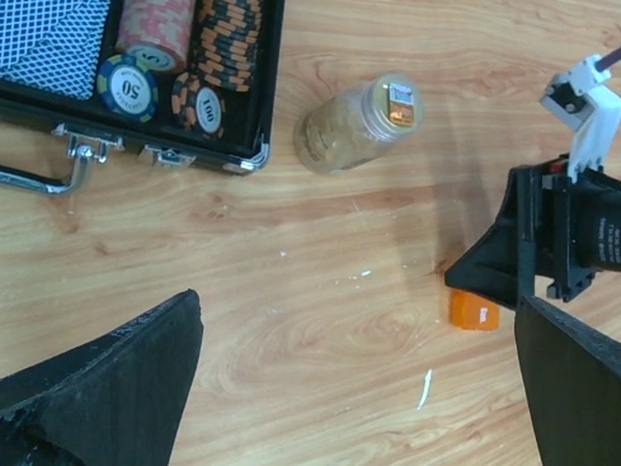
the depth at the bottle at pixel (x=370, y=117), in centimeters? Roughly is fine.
Approximately 33 centimeters.
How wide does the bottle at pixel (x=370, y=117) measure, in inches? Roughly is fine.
Just about 2 inches.
